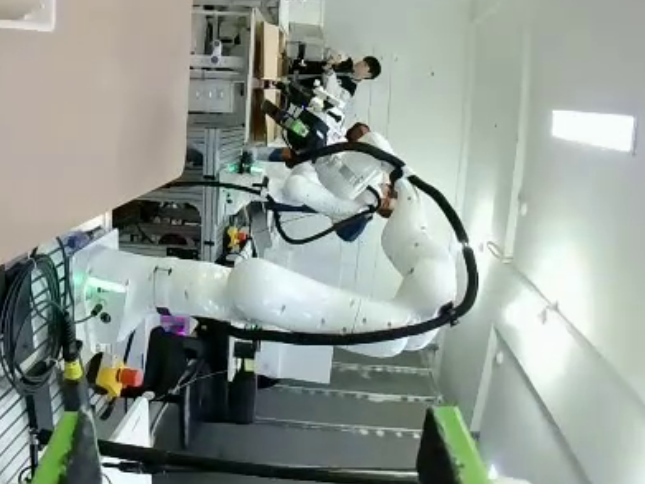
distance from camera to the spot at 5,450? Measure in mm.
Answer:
The camera is 793 mm from the spot at 5,450.
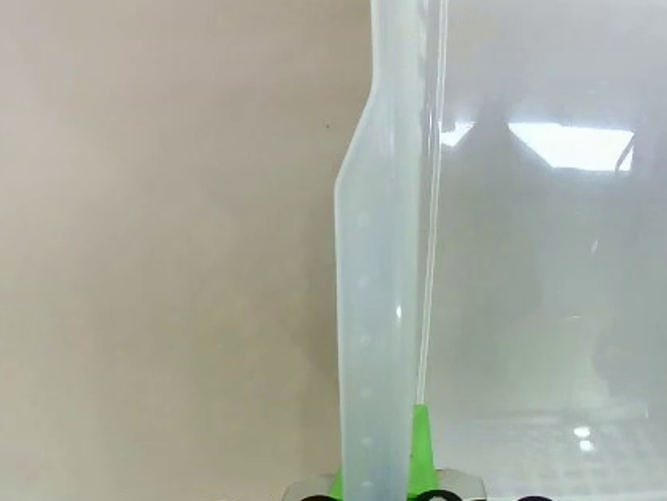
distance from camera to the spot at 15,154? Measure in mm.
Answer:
The camera is 199 mm from the spot at 15,154.
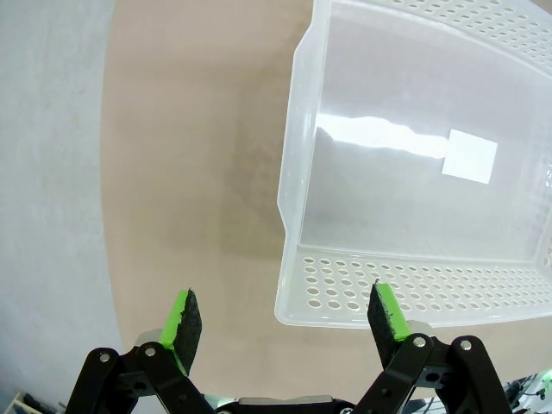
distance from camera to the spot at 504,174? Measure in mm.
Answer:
The camera is 215 mm from the spot at 504,174.
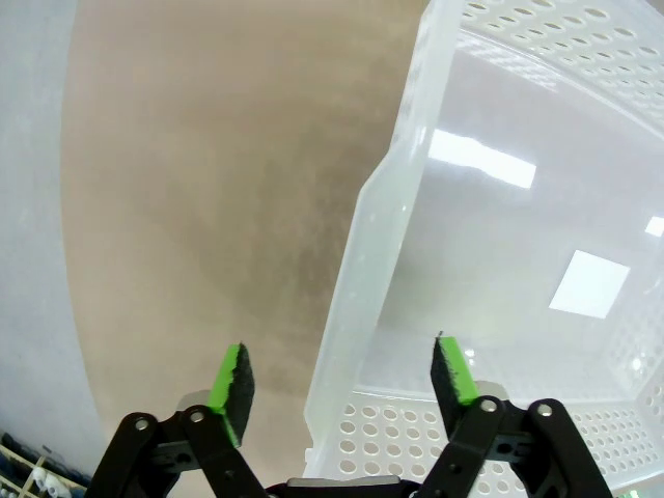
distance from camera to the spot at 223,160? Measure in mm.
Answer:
The camera is 150 mm from the spot at 223,160.
